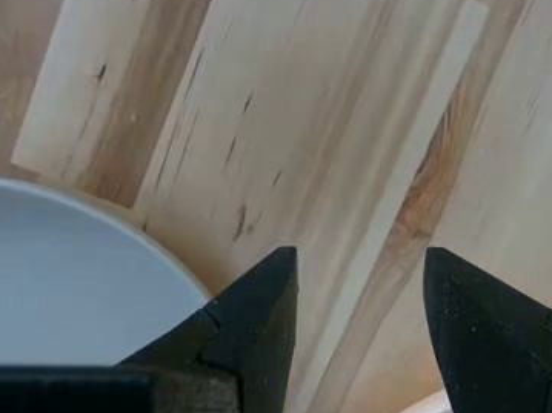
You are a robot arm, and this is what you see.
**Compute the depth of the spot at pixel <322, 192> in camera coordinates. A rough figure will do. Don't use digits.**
Eighteen centimetres.

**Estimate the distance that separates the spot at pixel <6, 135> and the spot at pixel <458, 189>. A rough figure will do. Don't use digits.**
Sixteen centimetres.

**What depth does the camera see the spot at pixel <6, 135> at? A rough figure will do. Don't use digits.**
Eighteen centimetres.

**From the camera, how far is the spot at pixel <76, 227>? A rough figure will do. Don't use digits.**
Eighteen centimetres.

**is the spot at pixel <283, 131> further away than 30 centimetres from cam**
No.

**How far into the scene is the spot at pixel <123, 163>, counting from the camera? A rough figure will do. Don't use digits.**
Eighteen centimetres.

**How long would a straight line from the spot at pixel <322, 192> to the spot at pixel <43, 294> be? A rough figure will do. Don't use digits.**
Eleven centimetres.

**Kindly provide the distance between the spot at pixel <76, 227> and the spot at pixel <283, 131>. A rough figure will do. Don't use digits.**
Eight centimetres.

